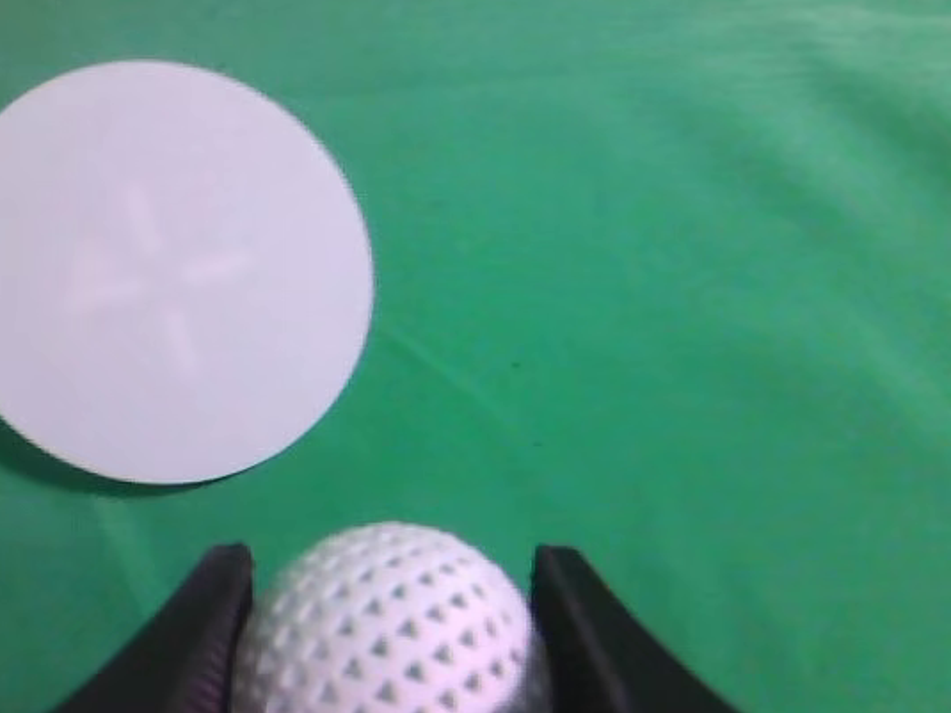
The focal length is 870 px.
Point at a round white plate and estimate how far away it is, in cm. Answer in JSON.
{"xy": [153, 269], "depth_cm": 24.8}
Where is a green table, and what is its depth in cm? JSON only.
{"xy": [667, 312], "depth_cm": 24.9}
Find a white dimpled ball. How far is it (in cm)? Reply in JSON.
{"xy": [391, 681], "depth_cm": 9.5}
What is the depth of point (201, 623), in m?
0.094
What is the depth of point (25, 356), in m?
0.248
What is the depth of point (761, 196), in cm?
24.4
